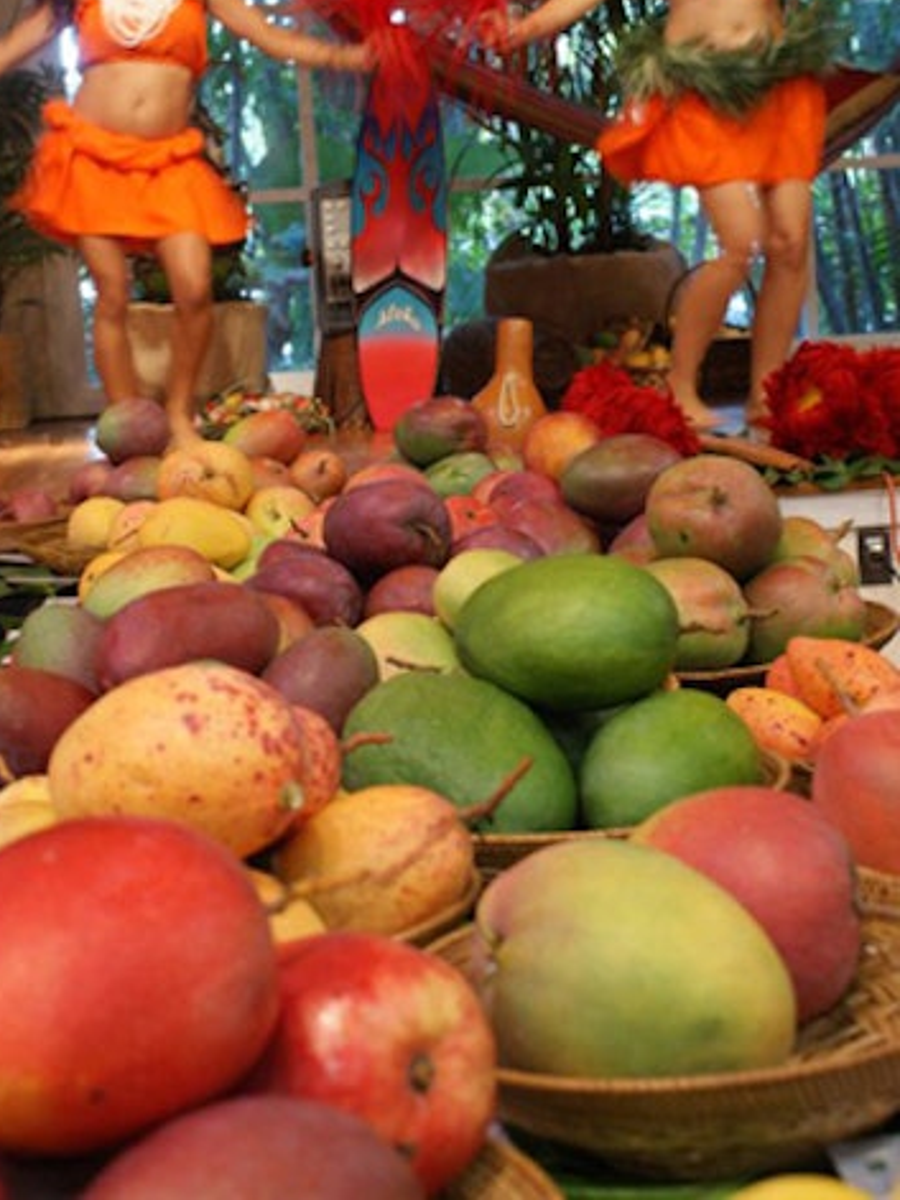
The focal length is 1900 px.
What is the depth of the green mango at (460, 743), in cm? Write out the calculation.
Edges: (348, 716), (577, 789)
Real span ≈ 13.1 cm
Span in the image = √((577 - 348)² + (789 - 716)²) = 240 px
Distance = focal length × real span / span in the image = 1900 × 13.1 / 240 = 103.7 cm
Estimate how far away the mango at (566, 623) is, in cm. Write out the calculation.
Edges: (453, 633), (678, 633)
Real span ≈ 13.1 cm
Span in the image = 678 - 453 = 225 px
Distance = focal length × real span / span in the image = 1900 × 13.1 / 225 = 110.6 cm
